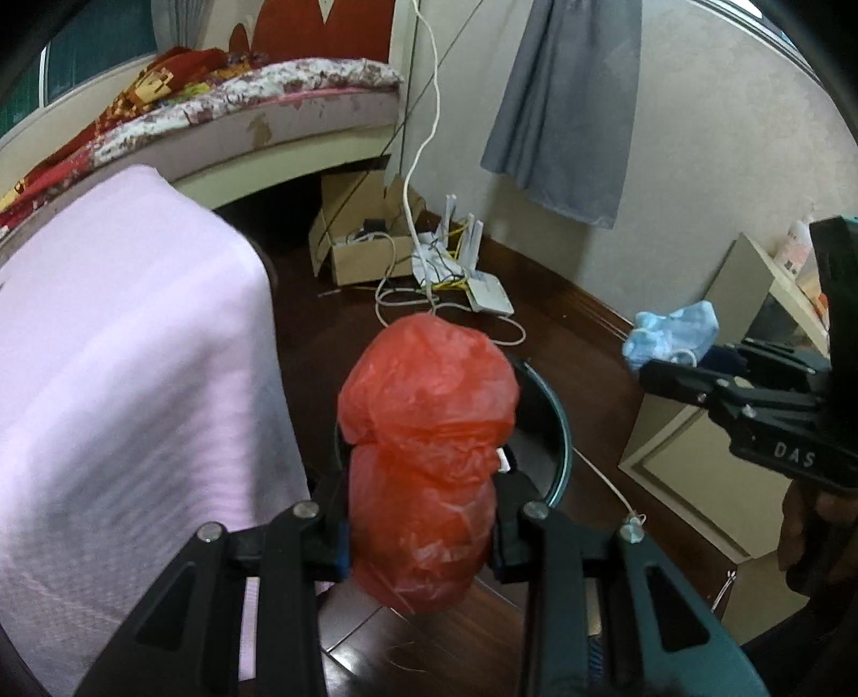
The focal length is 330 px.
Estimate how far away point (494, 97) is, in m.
0.605
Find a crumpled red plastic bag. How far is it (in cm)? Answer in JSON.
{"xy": [429, 429], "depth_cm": 7.9}
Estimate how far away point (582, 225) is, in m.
0.683
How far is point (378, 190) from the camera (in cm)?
89.2
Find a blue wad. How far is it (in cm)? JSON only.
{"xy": [671, 333], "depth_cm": 13.9}
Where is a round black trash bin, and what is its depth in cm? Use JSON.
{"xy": [558, 429], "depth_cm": 31.3}
